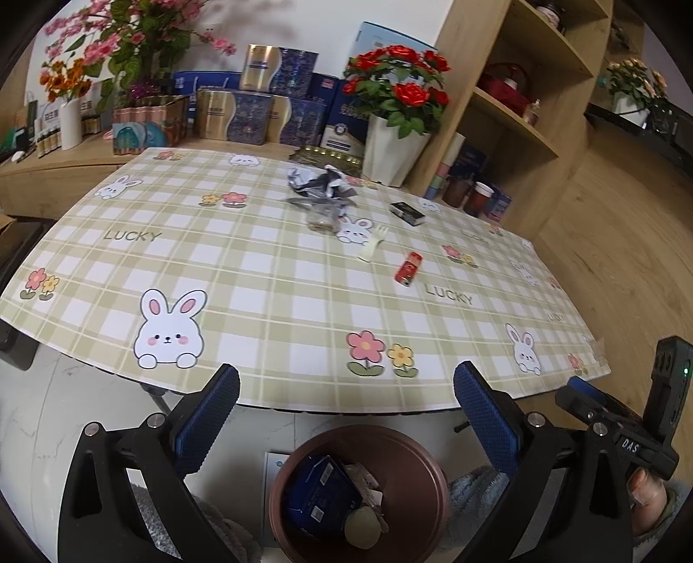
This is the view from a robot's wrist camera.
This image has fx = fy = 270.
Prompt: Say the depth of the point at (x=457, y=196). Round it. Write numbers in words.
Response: seventy-eight centimetres

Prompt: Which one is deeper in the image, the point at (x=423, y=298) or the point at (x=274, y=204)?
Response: the point at (x=274, y=204)

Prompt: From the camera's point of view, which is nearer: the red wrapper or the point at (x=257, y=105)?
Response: the red wrapper

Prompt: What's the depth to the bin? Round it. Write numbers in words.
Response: thirty-five centimetres

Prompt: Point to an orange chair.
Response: no orange chair in view

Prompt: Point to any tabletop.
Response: (x=269, y=303)

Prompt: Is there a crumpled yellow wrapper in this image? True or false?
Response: false

